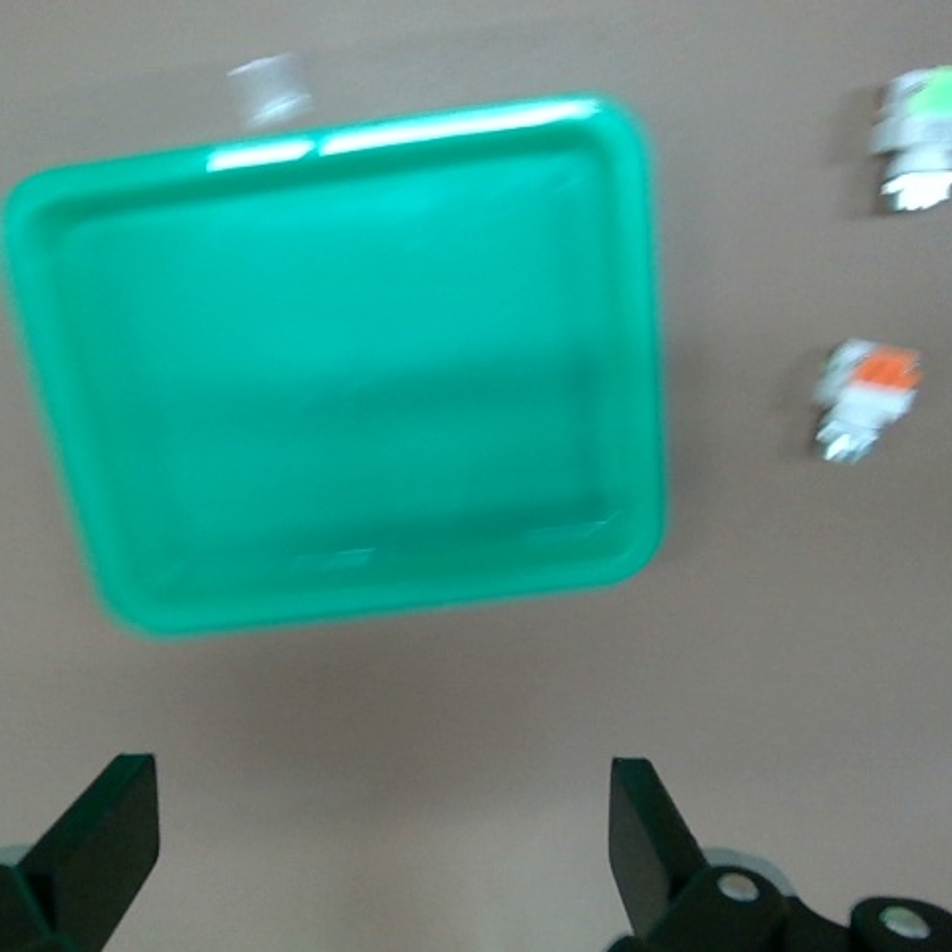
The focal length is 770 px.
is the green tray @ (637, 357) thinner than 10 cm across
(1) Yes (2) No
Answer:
(2)
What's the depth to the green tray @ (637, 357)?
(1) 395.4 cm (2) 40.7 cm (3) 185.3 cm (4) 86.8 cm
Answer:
(2)
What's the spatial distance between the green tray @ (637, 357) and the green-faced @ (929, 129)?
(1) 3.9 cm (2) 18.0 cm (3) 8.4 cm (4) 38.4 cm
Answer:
(2)
